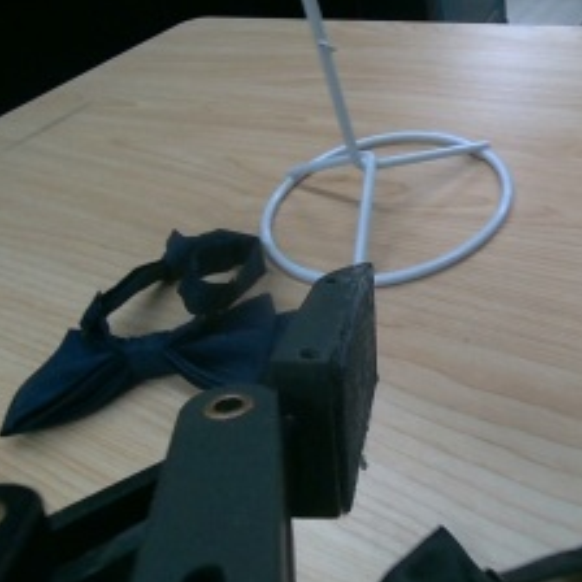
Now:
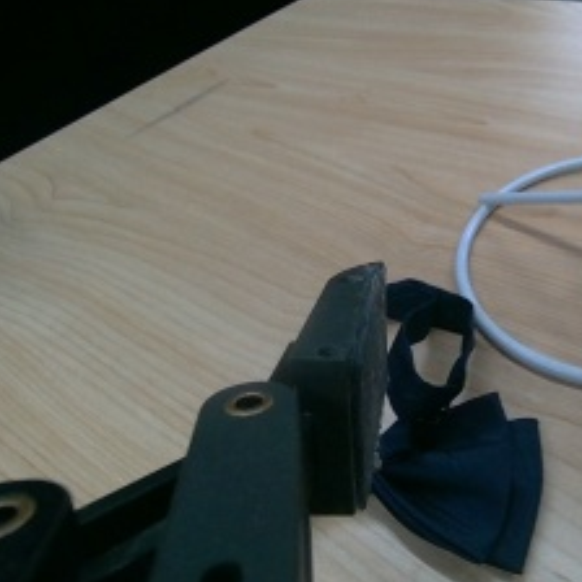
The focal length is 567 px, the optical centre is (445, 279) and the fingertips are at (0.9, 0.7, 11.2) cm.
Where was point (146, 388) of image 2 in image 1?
[4, 334]
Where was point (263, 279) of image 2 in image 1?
[109, 248]
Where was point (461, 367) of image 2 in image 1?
[245, 283]
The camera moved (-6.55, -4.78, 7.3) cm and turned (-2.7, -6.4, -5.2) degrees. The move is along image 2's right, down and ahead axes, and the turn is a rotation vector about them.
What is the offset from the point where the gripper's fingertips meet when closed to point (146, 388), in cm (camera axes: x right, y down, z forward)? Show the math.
In image 1: (4, 334)
Lens distortion: small
Corrected for the turn = (4, 334) rotated by (2.7, 6.4, 5.2) degrees = (97, 270)
Parallax in y = 270 - 388 = -118 px
Pixels from centre = 270 - 279 = -9 px
Depth = (focal length · move down - pixels from centre · move ahead) / parallax = (567 · (-4.78) - (-9) · 7.3) / (-118) = (-2710.26 - (-65.7)) / (-118) = -2644.56 / (-118) = 22.4 cm
Right of the camera = (x - centre x) · depth / focal length = (146 - 445) · 22.4 / 567 = -11.8 cm
Down from the camera = (y - centre y) · depth / focal length = (388 - 279) · 22.4 / 567 = 4.3 cm
From the fingertips = (right, down, depth) - fingertips = (-11.8, 4.3, 22.4) - (0.9, 0.7, 11.2) = (-12.7, 3.6, 11.2) cm
Between the fingers? no
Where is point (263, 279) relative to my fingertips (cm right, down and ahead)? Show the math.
In image 1: (109, 248)
Lens distortion: small
Corrected for the turn = (109, 248) rotated by (2.7, 6.4, 5.2) degrees = (193, 198)
Parallax in y = 198 - 279 = -81 px
Pixels from centre = 198 - 279 = -81 px
Depth = (focal length · move down - pixels from centre · move ahead) / parallax = (567 · (-4.78) - (-81) · 7.3) / (-81) = (-2710.26 - (-591.3)) / (-81) = -2118.96 / (-81) = 26.2 cm
Right of the camera = (x - centre x) · depth / focal length = (263 - 445) · 26.2 / 567 = -8.4 cm
Down from the camera = (y - centre y) · depth / focal length = (279 - 279) · 26.2 / 567 = 0.0 cm
From the fingertips = (right, down, depth) - fingertips = (-8.4, 0.0, 26.2) - (0.9, 0.7, 11.2) = (-9.3, -0.7, 15.0) cm
Between the fingers? no
